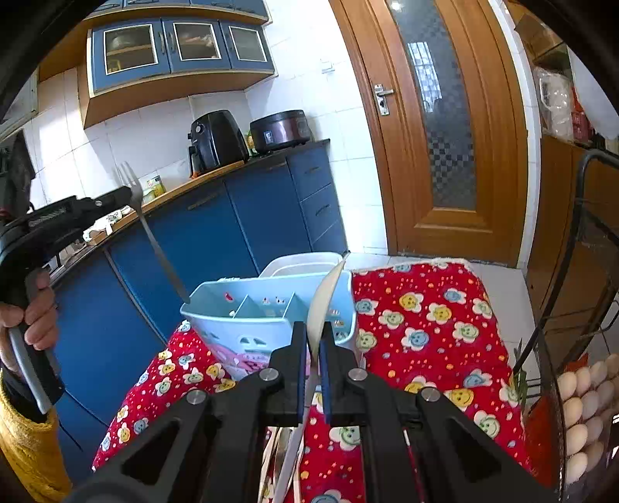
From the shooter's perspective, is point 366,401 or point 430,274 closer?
point 366,401

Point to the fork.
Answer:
(160, 254)

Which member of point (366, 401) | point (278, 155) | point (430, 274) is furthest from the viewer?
point (278, 155)

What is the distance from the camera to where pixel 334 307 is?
0.26 m

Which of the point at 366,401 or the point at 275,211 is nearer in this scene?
the point at 366,401

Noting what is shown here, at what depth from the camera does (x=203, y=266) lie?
743 millimetres

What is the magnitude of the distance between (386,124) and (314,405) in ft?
4.21

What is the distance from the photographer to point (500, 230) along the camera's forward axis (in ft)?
3.26

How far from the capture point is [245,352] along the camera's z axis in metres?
0.24

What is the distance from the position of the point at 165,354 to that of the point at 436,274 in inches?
21.09

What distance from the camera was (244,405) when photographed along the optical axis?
2.41 inches

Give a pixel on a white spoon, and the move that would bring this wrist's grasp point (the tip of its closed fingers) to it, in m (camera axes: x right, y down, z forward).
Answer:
(325, 302), offset (0.006, -0.021, -0.020)

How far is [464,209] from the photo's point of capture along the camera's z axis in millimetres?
1084

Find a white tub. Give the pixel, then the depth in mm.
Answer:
(302,263), 406 mm

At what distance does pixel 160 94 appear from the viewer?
2.479ft

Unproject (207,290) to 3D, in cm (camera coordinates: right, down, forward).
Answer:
(-13.5, 2.8, 28.9)

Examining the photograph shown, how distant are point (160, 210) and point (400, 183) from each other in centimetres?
117.3

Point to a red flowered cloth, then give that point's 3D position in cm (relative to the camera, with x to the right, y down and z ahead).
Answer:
(426, 329), at (16.5, 8.6, 30.2)

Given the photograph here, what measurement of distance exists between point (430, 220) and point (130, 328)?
1480mm

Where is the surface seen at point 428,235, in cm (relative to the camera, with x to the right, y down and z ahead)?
(70.4, -20.0, 127.8)

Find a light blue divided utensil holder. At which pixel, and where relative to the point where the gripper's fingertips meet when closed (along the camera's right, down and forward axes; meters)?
[252, 321], offset (-0.053, 0.011, 0.075)

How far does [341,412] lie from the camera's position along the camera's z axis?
0.07 metres
